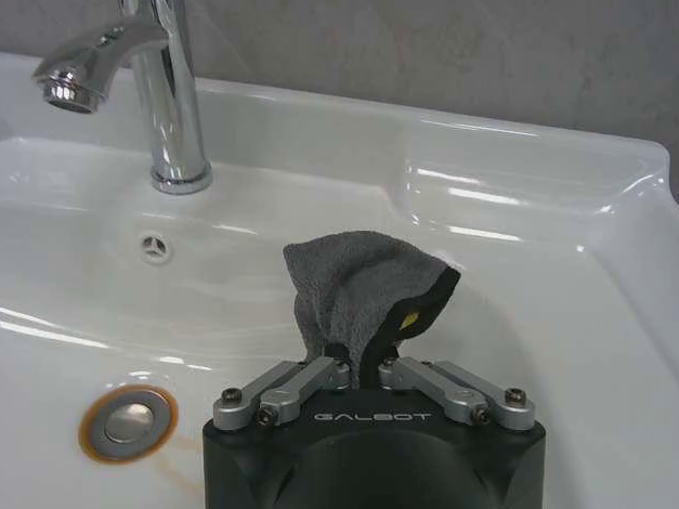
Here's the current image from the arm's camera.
camera to point x=98, y=194 distance pls
Use a full sentence.

Point x=98, y=194 sits 33.2 cm from the camera.

camera to point x=205, y=320 distance pls
Use a full sentence.

Point x=205, y=320 sits 34.0 cm from the camera.

camera to point x=50, y=156 distance pls
Use a full sentence.

Point x=50, y=156 sits 36.5 cm from the camera.

camera to point x=170, y=458 distance pls
Use a full sentence.

Point x=170, y=458 sits 30.2 cm from the camera.

camera to point x=277, y=251 distance pls
Use a full sentence.

Point x=277, y=251 sits 31.9 cm from the camera.

camera to point x=155, y=140 distance pls
Use a full sentence.

Point x=155, y=140 sits 32.1 cm from the camera.

Work out how far point x=299, y=139 is from the camera's viewpoint. Use a full sentence.

The estimated depth of point x=299, y=139 from the camera is 36.7 cm.

